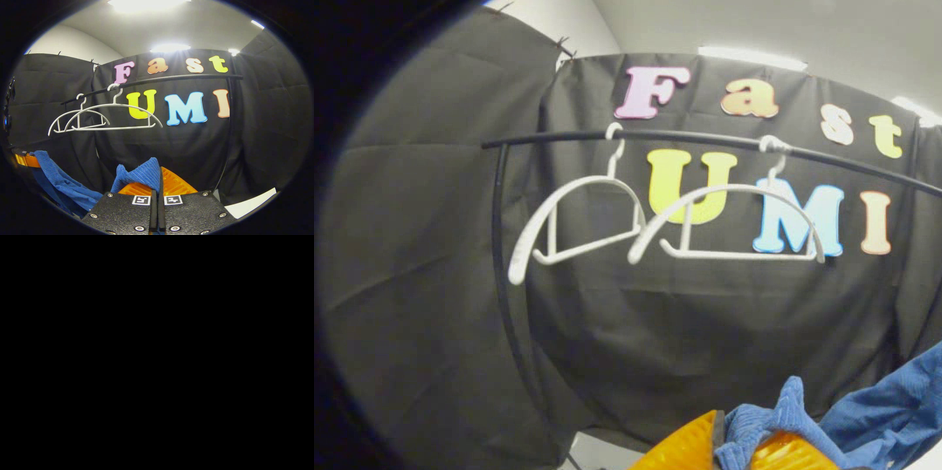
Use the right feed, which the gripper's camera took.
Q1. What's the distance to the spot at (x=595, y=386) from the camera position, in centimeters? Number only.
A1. 113.1

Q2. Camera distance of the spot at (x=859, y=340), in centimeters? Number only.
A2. 88.0

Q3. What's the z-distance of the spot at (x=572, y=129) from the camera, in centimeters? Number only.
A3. 118.4

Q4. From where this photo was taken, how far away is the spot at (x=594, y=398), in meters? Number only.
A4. 1.149

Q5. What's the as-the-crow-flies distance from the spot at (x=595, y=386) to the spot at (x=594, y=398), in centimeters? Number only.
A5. 10.1

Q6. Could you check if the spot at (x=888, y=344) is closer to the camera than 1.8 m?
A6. Yes

